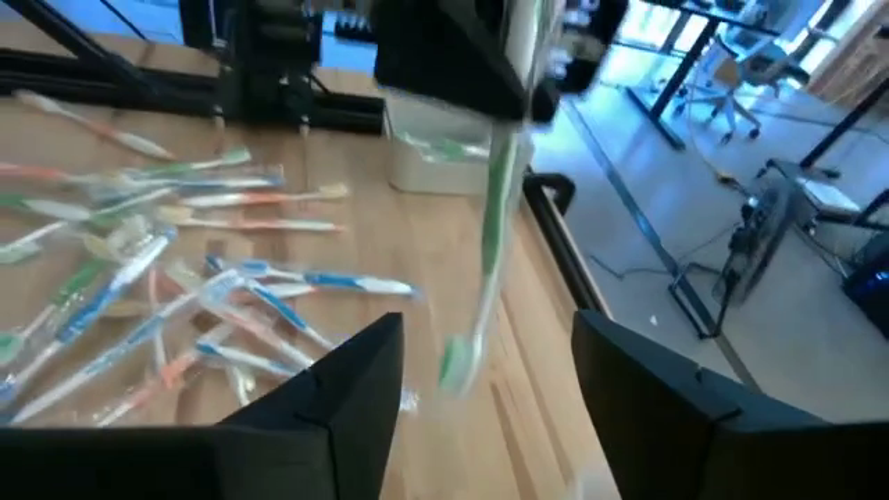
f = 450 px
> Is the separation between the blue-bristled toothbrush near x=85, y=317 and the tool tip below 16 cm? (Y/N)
N.
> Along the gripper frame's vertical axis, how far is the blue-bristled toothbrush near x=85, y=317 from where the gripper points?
11.8 cm down.
